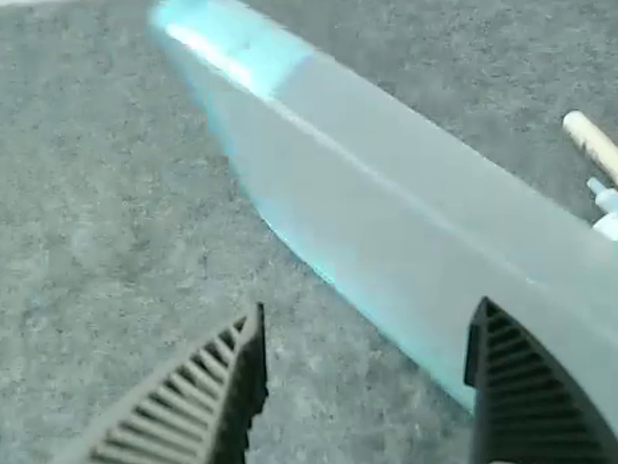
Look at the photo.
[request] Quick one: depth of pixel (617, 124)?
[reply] 0.271 meters
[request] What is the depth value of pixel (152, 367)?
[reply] 0.246 meters
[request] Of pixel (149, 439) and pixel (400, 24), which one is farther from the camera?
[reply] Pixel (400, 24)
